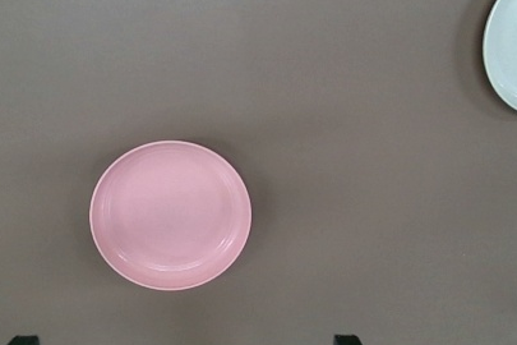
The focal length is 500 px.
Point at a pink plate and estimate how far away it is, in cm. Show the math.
Position in the image: (171, 216)
Edge pixels: (89, 215), (250, 215)
Apparent size = 250 - 89 = 161 px
Real size ~ 19.7 cm
Depth = focal length * real size / apparent size = 500 * 19.7 / 161 = 61.2 cm
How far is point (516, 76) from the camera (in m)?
0.616
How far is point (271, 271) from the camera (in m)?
0.667
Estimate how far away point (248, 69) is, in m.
0.591
